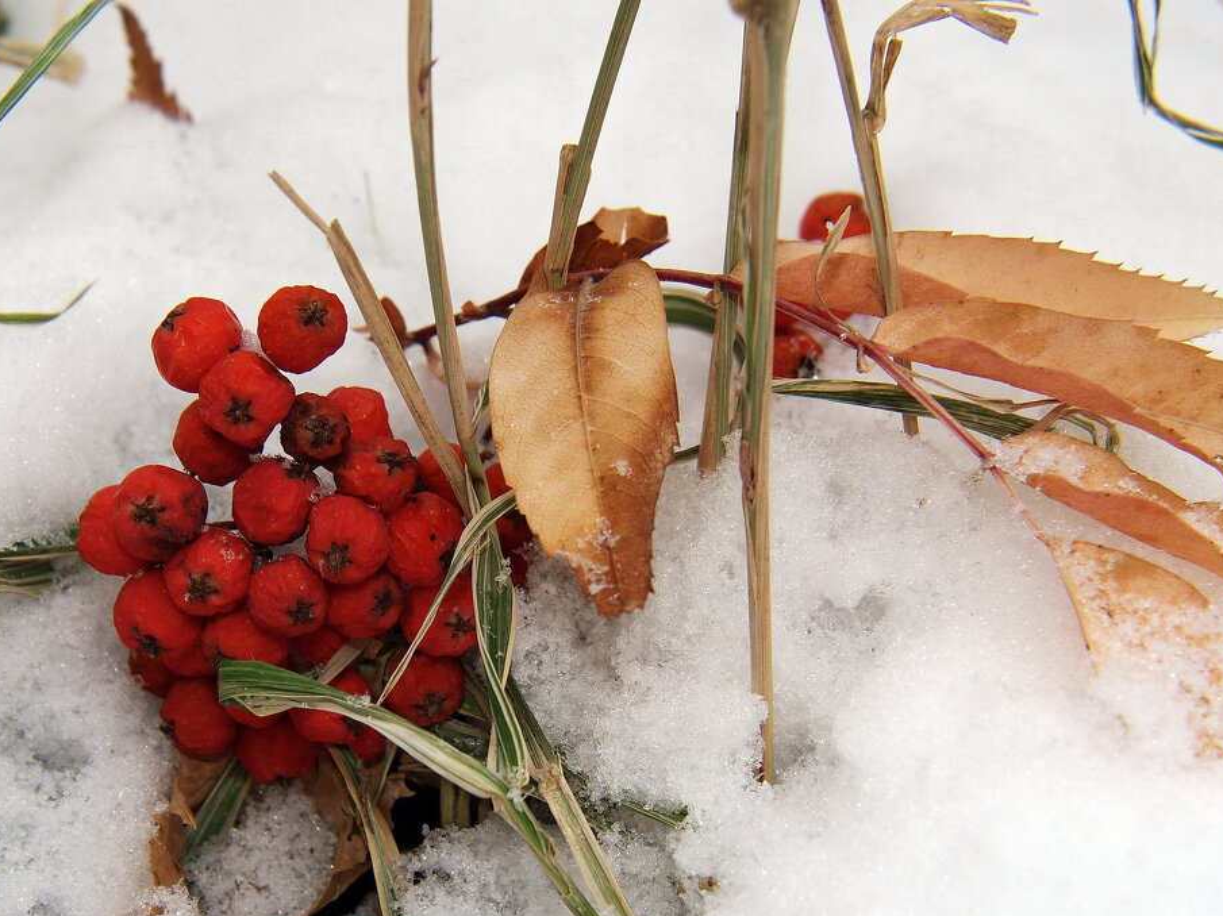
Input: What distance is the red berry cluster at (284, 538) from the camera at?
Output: 120 millimeters
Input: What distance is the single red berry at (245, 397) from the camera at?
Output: 115 millimeters
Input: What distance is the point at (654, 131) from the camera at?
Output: 173 millimeters
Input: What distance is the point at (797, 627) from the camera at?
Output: 132 millimeters
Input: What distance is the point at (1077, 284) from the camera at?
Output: 133 millimeters
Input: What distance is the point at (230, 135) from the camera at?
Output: 174 millimeters
